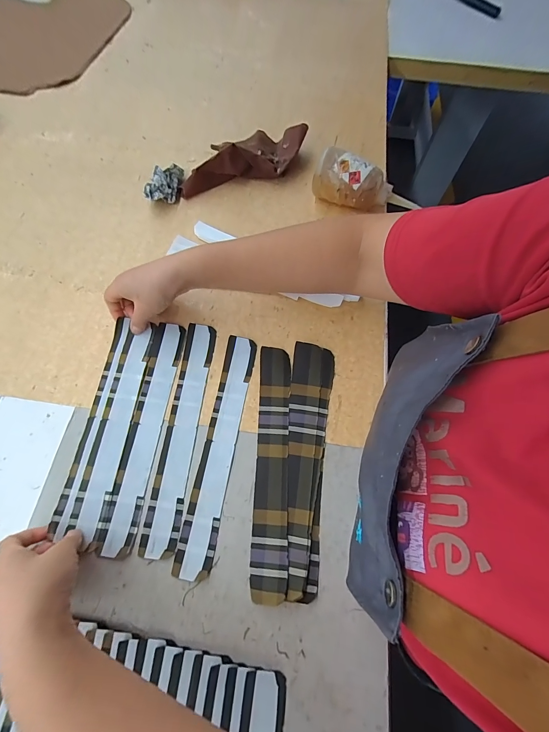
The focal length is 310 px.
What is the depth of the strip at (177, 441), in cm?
36.1
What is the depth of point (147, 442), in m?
0.360
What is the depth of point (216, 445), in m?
0.350
